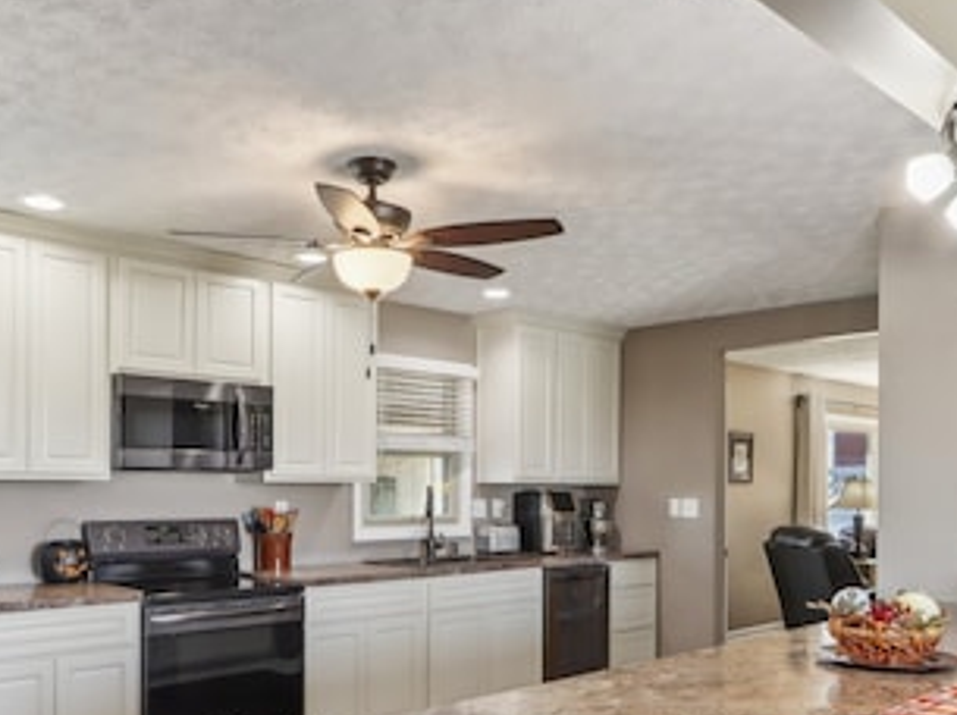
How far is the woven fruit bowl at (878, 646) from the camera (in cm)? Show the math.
Endpoints: (826, 629), (944, 634)
Real size ~ 26.3 cm
Apparent size = sqrt((944 - 826)**2 + (634 - 629)**2) = 118 px
Focal length ~ 950 px
Depth = focal length * real size / apparent size = 950 * 26.3 / 118 = 211.7 cm
